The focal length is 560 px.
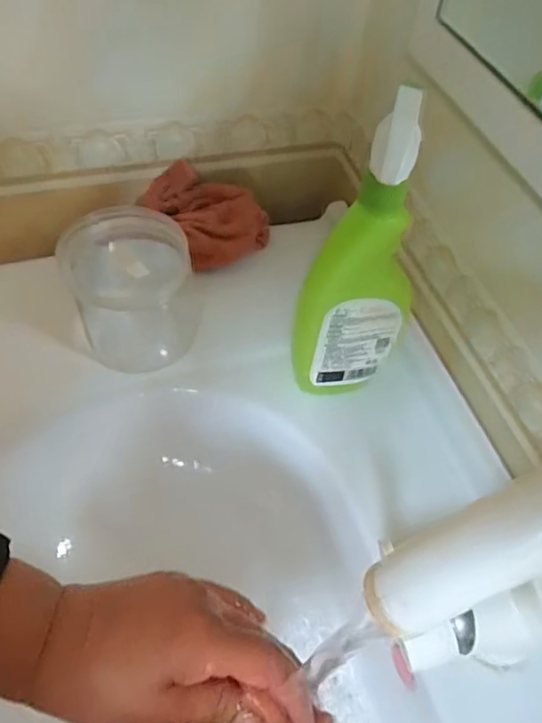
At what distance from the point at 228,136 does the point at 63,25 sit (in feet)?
0.596

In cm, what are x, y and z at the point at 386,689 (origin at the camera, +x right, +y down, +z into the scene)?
(9.7, 27.8, 47.6)

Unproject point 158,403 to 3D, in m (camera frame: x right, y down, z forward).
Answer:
(-0.099, 0.037, 0.497)

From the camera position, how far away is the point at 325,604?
50.4 centimetres

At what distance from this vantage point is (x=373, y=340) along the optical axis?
1.542 feet

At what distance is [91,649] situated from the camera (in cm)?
25.1

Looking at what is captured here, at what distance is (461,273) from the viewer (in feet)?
1.579

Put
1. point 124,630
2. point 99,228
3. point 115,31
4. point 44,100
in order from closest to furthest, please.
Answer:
point 124,630 < point 99,228 < point 115,31 < point 44,100

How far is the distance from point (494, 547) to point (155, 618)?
188mm

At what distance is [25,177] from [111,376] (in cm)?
22.2

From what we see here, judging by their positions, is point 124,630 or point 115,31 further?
point 115,31

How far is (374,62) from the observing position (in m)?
0.532

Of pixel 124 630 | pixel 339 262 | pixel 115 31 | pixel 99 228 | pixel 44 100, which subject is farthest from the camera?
pixel 44 100

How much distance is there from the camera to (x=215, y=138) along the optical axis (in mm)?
591

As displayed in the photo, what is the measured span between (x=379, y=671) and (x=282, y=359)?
11.23 inches

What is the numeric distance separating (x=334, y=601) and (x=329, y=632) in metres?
0.029

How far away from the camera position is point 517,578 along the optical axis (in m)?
0.132

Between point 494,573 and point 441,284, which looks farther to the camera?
point 441,284

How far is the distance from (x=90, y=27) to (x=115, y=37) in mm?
23

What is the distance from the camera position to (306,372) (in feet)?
1.577

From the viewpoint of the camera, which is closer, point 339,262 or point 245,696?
point 245,696

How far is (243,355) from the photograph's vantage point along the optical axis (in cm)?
53.2

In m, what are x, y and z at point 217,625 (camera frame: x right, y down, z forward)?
(-0.026, 0.127, 0.270)
